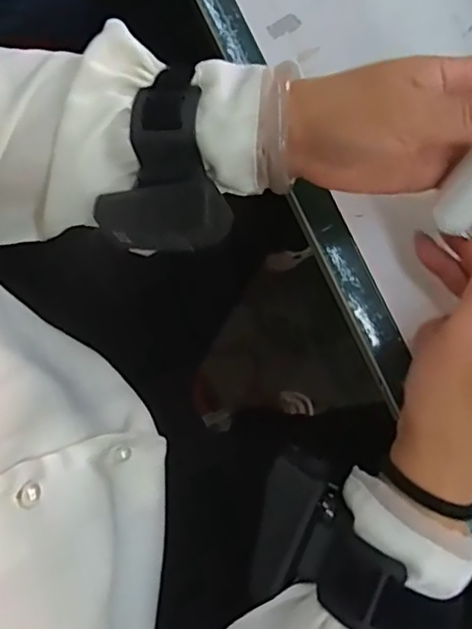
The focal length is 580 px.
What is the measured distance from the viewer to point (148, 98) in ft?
0.955

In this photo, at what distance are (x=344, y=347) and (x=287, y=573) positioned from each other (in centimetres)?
79.5

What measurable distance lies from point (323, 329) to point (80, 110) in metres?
0.846

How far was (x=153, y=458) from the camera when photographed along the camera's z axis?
1.180 ft

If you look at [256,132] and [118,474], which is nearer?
[256,132]

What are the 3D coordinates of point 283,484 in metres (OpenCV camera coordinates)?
(0.025, 0.083, 0.315)

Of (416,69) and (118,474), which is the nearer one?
(416,69)

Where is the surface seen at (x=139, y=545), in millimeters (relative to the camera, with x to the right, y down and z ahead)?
(-52, 122, 350)

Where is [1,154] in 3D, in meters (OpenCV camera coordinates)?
(-0.123, -0.086, 0.301)

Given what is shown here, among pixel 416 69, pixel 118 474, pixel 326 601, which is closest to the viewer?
pixel 416 69

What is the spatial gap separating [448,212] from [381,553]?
0.548 ft

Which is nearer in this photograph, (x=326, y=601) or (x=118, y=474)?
(x=326, y=601)

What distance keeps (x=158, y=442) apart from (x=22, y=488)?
0.103m

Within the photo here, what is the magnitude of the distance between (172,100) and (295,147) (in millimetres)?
68

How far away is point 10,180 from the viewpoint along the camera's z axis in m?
0.324

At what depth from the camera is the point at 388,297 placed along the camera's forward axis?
0.379 meters

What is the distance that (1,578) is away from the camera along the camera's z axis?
0.246 meters

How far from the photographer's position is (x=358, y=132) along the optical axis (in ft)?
0.853

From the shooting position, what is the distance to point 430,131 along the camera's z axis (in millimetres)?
252

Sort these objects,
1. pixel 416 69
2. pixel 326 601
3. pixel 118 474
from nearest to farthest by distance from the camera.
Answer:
pixel 416 69
pixel 326 601
pixel 118 474

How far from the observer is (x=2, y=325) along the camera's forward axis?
0.277 m

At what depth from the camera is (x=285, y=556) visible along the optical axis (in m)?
0.316

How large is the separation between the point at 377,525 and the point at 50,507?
147 mm
